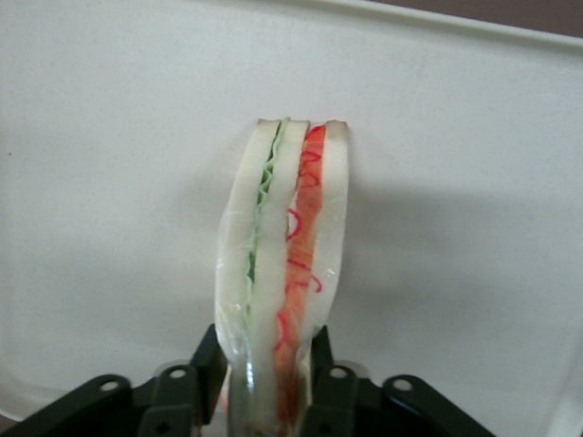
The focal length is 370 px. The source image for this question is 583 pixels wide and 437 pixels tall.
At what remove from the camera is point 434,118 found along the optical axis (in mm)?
190

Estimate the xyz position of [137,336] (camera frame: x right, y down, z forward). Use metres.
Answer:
(-0.096, 0.073, 0.229)

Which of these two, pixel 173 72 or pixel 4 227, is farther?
pixel 4 227

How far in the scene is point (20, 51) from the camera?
0.624ft

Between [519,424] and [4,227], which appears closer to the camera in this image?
[4,227]

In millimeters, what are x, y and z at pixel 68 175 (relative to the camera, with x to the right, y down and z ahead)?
(-124, -24, 205)

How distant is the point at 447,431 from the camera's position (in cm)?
8.8

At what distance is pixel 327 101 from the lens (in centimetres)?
19.0

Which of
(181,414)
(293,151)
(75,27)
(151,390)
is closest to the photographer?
(181,414)

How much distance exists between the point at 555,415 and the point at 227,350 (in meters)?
0.234

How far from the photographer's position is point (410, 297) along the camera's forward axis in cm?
21.5

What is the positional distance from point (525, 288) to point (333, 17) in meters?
0.184

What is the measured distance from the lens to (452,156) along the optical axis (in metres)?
0.194

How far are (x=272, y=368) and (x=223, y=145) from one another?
119mm

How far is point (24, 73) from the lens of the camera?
19.3 cm

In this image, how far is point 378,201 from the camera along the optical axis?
0.202 m

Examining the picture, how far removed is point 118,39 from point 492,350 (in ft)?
0.900

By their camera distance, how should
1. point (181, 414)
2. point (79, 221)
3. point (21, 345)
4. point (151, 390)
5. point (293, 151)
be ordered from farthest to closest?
point (21, 345), point (79, 221), point (293, 151), point (151, 390), point (181, 414)

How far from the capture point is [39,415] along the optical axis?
9.6cm

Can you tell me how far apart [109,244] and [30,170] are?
0.058m

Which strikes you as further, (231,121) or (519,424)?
(519,424)

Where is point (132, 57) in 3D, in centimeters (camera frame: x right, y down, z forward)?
(-8.1, -8.2, 18.9)

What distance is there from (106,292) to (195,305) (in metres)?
0.054
